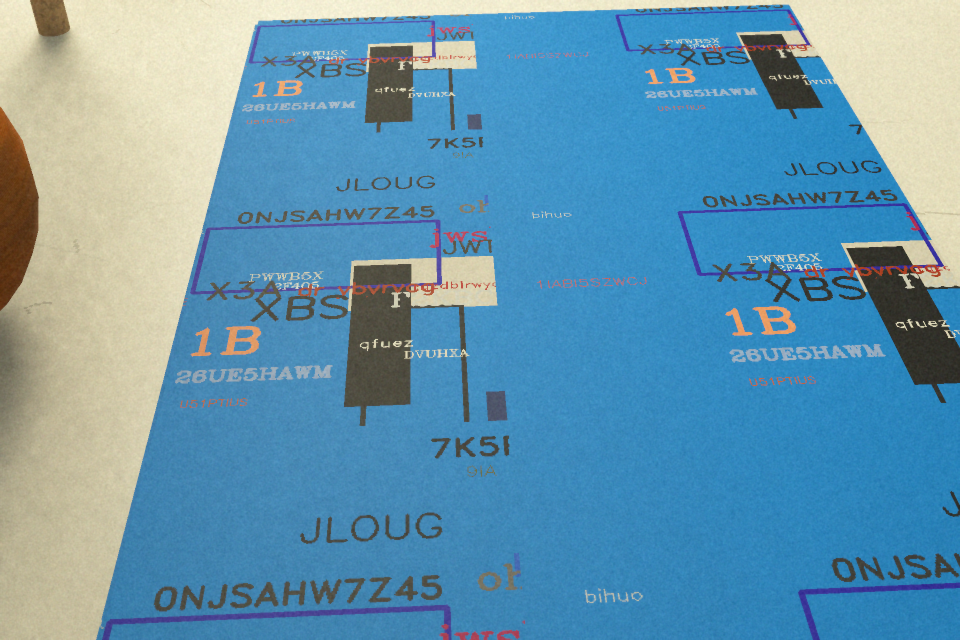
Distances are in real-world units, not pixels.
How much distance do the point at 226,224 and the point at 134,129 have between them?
0.248 feet

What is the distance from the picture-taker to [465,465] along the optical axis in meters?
0.17

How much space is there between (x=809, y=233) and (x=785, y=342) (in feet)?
0.11

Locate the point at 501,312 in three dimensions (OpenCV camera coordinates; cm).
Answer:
(0.4, -0.1, 20.2)

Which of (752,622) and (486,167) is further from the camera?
(486,167)

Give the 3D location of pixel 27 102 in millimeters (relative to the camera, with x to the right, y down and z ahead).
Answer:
(-116, -56, 296)

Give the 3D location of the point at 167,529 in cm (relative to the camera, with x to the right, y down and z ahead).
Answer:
(-4.5, 3.0, 16.4)

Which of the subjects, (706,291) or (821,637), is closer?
(821,637)

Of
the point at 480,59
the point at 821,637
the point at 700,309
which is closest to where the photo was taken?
the point at 821,637

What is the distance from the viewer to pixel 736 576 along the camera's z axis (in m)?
0.16

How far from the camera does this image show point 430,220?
0.23 m

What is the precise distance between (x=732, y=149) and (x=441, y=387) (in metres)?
0.10

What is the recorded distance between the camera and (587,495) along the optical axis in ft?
0.55

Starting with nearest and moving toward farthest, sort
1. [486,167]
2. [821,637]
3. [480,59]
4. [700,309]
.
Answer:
[821,637], [700,309], [486,167], [480,59]

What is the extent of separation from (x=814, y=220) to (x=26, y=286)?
158 millimetres

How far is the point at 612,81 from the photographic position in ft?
0.88

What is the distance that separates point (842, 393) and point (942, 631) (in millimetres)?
45

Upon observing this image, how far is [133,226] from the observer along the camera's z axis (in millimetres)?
251

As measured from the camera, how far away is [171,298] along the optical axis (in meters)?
0.23

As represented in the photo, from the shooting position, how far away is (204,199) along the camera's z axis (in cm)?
25.9

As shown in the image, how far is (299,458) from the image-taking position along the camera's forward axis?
17.5cm

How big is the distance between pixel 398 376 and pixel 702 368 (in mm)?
50

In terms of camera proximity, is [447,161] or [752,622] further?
[447,161]
